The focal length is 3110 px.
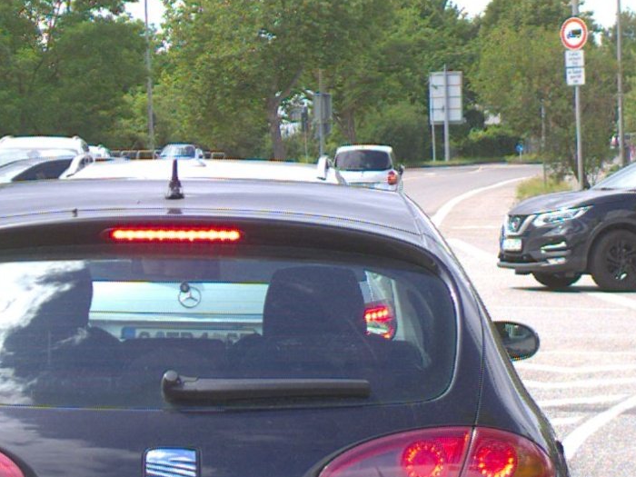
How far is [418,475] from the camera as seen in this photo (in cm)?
599

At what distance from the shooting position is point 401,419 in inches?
237

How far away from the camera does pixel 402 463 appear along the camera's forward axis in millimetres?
5978

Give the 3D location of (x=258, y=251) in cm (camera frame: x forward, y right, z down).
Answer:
(628, -12, 3)

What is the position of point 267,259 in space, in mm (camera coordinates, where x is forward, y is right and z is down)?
(6143, -100, 41)

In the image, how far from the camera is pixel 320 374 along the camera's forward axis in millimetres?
6463

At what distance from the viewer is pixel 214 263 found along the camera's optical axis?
626 cm

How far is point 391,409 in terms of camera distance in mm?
6497

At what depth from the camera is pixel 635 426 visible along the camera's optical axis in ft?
58.0

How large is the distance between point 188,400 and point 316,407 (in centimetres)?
29

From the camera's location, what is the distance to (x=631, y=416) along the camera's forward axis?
18.4m

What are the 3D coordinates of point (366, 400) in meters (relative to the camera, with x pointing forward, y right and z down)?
(6.53, 0.10, 0.34)

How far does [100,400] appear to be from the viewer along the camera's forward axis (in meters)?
6.43
